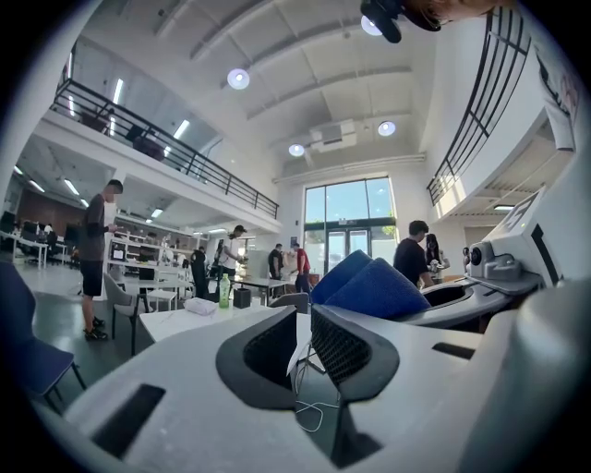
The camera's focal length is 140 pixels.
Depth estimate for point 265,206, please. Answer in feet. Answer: 18 ft
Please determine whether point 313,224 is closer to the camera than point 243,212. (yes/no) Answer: no
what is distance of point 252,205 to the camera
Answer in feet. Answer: 16 ft
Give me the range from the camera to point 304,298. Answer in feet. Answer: 4 ft
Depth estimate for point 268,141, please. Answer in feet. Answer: 17 ft
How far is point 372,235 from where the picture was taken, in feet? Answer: 16 ft
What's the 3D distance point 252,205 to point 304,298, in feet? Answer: 15 ft
